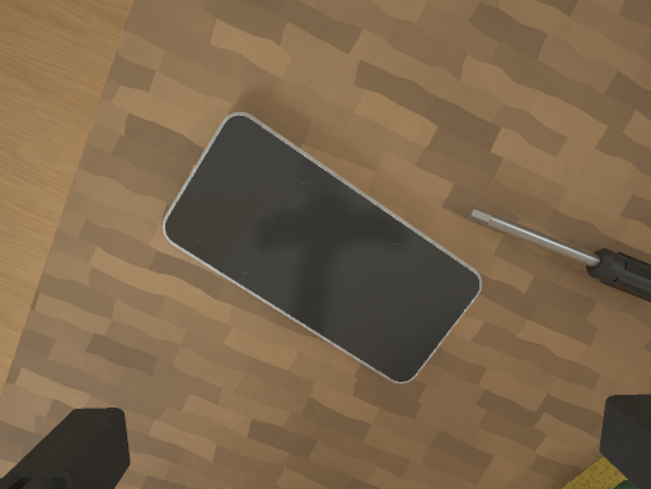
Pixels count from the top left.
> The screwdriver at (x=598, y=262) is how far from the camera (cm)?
Roughly 19.7 cm
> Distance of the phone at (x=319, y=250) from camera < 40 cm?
Yes
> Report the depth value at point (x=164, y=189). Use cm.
Roughly 19.8 cm
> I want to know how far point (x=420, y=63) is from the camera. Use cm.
Roughly 18.9 cm
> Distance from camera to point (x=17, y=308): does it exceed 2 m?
No
